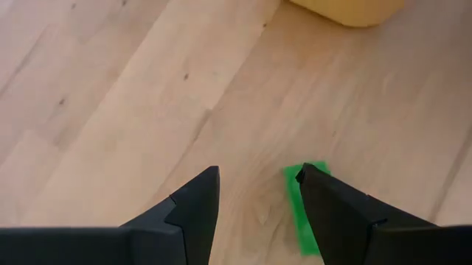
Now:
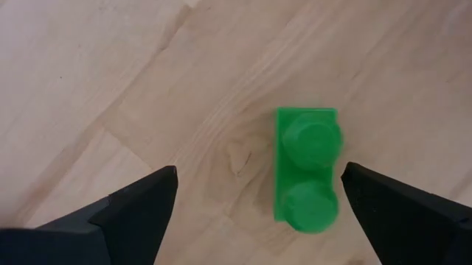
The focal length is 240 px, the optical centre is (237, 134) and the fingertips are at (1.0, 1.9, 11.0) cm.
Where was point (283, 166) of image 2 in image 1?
[298, 208]
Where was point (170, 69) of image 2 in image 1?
[202, 153]
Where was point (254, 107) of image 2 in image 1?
[267, 169]
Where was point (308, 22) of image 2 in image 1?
[293, 104]
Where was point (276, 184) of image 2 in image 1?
[297, 224]
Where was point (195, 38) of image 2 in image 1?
[217, 129]
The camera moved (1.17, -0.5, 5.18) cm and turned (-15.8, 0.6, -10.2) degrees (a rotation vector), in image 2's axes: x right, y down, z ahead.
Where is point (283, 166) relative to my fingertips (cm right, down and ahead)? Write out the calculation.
Match in image 1: (298, 208)
Lens distortion: small
Without the rotation = (298, 208) rotated by (15.8, -0.6, 10.2) degrees = (285, 149)
Parallax in y = 149 - 166 = -17 px
Pixels from centre = 149 - 134 = 15 px
Depth = (focal length · move down - pixels from centre · move ahead) / parallax = (240 · (-0.5) - 15 · 5.18) / (-17) = (-120 - 77.7) / (-17) = -197.7 / (-17) = 11.6 cm
Right of the camera = (x - centre x) · depth / focal length = (283 - 237) · 11.6 / 240 = 2.2 cm
Down from the camera = (y - centre y) · depth / focal length = (166 - 134) · 11.6 / 240 = 1.5 cm
Offset = (right, down, depth) - fingertips = (2.2, 1.5, 11.6) - (1.0, 1.9, 11.0) = (1.2, -0.4, 0.6) cm
Between the fingers? maybe
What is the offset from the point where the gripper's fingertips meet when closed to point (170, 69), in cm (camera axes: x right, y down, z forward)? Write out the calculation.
Match in image 1: (202, 153)
Lens distortion: small
Without the rotation = (202, 153) rotated by (15.8, -0.6, 10.2) degrees = (202, 80)
Parallax in x = 202 - 170 = 32 px
Pixels from centre = 202 - 237 = -35 px
Depth = (focal length · move right - pixels from centre · move ahead) / parallax = (240 · 1.17 - (-35) · 5.18) / 32 = (280.8 - (-181.3)) / 32 = 462.1 / 32 = 14.4 cm
Right of the camera = (x - centre x) · depth / focal length = (170 - 237) · 14.4 / 240 = -4.0 cm
Down from the camera = (y - centre y) · depth / focal length = (69 - 134) · 14.4 / 240 = -3.9 cm
Offset = (right, down, depth) - fingertips = (-4.0, -3.9, 14.4) - (1.0, 1.9, 11.0) = (-5.0, -5.8, 3.4) cm
Between the fingers? no
